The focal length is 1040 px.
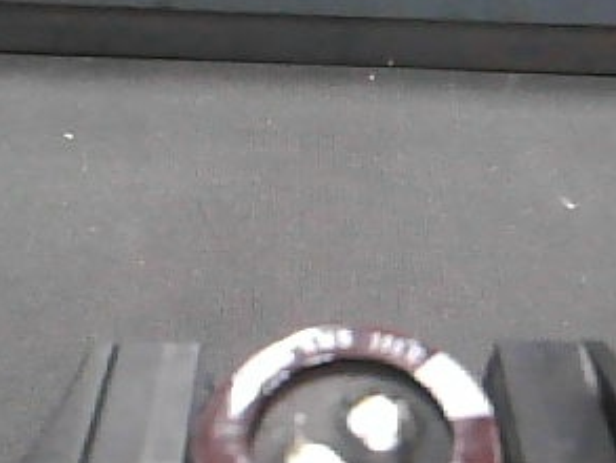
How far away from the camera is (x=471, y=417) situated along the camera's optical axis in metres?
0.10

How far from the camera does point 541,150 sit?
0.66 metres

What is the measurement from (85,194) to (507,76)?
321 millimetres

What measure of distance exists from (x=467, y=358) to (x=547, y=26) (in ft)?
1.08

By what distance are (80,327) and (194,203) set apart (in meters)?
0.12

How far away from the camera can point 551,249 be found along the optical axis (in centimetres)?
57.1

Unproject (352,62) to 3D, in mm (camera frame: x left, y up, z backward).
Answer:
(-33, 125, -754)

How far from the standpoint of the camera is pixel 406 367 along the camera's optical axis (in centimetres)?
10.5

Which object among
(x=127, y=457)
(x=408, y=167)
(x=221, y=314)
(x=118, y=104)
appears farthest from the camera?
(x=118, y=104)

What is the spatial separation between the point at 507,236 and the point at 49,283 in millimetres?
249

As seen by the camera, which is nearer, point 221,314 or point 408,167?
point 221,314

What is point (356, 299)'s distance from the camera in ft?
1.74

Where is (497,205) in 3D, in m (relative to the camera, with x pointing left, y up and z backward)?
(-0.111, 0.015, -0.606)

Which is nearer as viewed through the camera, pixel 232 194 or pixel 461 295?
pixel 461 295

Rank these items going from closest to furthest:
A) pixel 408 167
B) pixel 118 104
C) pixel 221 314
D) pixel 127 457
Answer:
pixel 127 457
pixel 221 314
pixel 408 167
pixel 118 104

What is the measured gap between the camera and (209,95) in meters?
0.71

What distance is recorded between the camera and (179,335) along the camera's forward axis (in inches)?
19.97

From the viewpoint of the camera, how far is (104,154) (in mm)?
641

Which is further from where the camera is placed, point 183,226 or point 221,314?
point 183,226

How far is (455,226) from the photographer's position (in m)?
0.59

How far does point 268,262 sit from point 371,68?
0.25 m

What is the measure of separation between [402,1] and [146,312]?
320 millimetres

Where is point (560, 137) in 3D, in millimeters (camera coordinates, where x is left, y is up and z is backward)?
(-167, 62, -676)
